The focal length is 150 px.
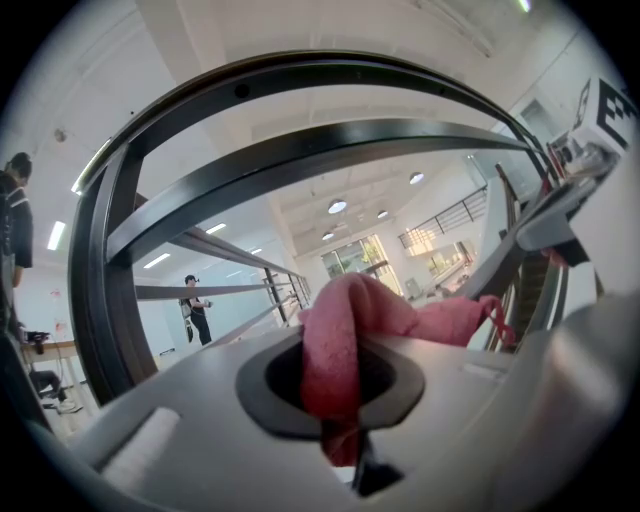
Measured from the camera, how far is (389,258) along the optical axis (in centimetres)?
699.0

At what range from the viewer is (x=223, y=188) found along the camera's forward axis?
0.300ft

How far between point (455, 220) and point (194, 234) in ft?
21.456

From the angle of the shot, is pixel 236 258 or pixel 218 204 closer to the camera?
pixel 218 204

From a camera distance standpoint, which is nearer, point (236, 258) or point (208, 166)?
point (208, 166)

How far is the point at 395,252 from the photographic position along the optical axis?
6990mm

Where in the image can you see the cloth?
(351, 334)

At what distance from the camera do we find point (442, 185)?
4392 mm

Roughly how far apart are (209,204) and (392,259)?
7.740 m

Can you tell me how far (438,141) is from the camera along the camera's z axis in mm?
134

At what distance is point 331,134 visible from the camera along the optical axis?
104 mm

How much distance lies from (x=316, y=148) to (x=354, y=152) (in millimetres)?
35

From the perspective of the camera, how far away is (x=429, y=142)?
131mm

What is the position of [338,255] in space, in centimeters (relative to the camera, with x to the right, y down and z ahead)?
(80.9, 24.9, 739.2)

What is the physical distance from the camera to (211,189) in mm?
88

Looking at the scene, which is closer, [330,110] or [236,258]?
[236,258]

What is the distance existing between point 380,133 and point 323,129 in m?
0.052

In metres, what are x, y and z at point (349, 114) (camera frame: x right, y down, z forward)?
(0.503, -2.508, 2.197)
